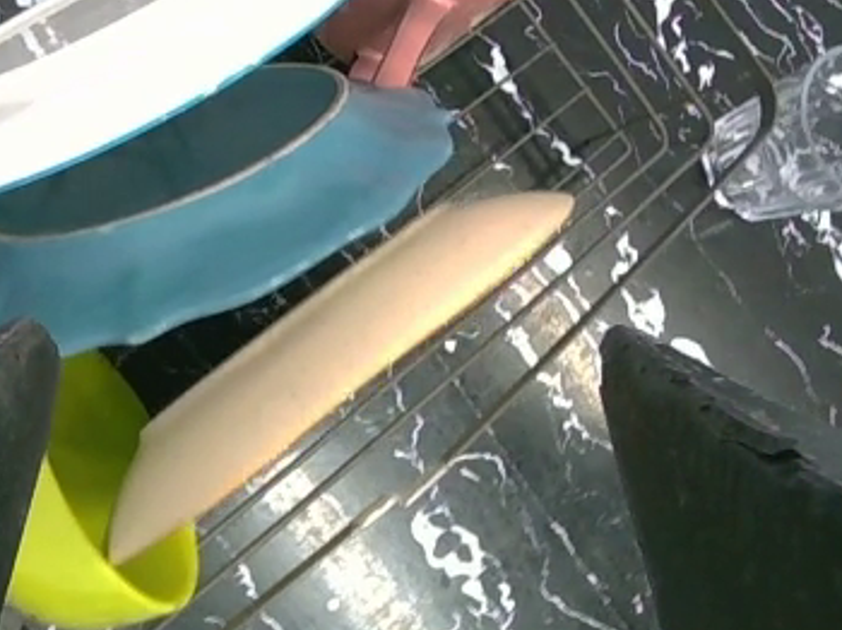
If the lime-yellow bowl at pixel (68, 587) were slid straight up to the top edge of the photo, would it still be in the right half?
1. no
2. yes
1
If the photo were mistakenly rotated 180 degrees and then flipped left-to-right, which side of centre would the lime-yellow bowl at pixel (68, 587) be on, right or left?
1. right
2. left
2
